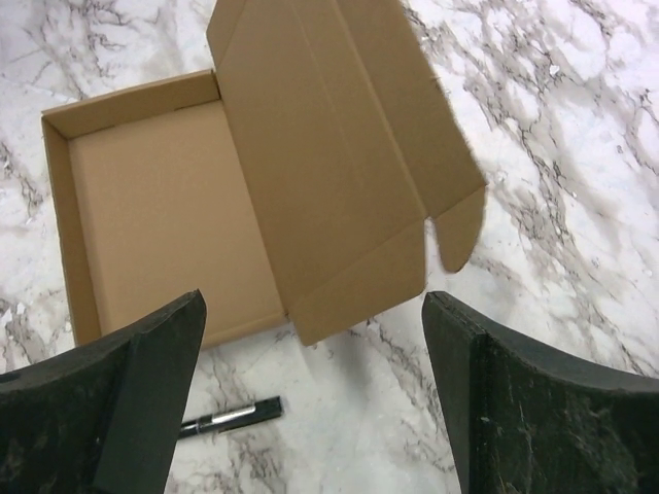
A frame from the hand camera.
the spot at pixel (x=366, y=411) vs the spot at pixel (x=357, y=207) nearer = the spot at pixel (x=357, y=207)
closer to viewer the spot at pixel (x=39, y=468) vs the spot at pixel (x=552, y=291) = the spot at pixel (x=39, y=468)
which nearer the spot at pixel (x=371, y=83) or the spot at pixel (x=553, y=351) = the spot at pixel (x=553, y=351)
